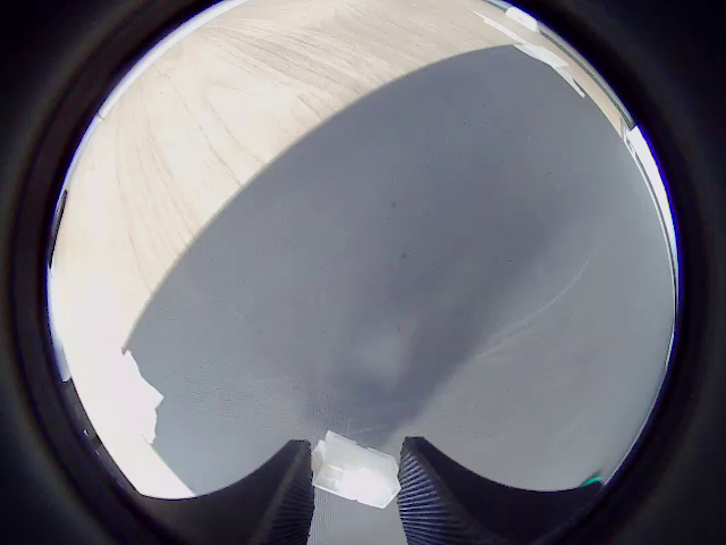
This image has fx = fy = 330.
[request] From where this photo was taken, how far away is pixel 192,438?
[reply] 3.8 in
[request] Find the distance between pixel 545,366 and pixel 559,194.
[reply] 2.9 in
[request] So how far away from us is pixel 459,435 in this picture?
[reply] 3.9 in
[request] I need to know: is pixel 152,412 over 2.1 in from the camera? Answer yes or no.
[reply] yes
[request] How far does pixel 152,412 sit from pixel 459,435?
[reply] 5.3 in
[request] What's the depth to pixel 353,273?
[reply] 4.1 in
[request] distance camera pixel 385,346
[reply] 4.0 in
[request] Is distance camera to pixel 559,194 smaller than 3 in? Answer yes or no.
[reply] no
